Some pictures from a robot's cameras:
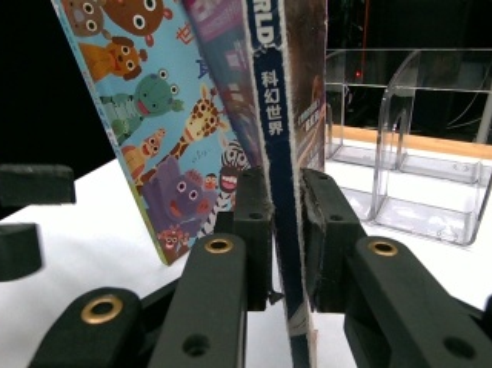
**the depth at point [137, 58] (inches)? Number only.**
9.2

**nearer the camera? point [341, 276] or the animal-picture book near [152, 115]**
point [341, 276]

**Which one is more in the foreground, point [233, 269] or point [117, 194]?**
point [233, 269]

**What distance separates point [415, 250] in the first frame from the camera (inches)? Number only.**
10.6

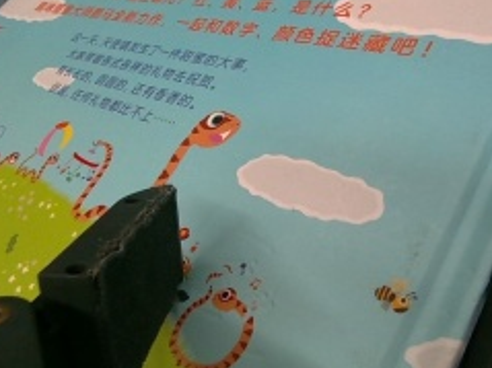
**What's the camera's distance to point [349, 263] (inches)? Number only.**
3.2

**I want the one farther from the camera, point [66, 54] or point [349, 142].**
point [66, 54]

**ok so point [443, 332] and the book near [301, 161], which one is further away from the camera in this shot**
book near [301, 161]

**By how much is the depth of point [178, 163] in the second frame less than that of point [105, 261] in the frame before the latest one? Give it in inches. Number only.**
7.4

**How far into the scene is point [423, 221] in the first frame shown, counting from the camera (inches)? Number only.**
11.6

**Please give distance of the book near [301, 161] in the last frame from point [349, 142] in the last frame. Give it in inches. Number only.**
0.4

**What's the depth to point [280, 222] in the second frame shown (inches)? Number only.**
3.6

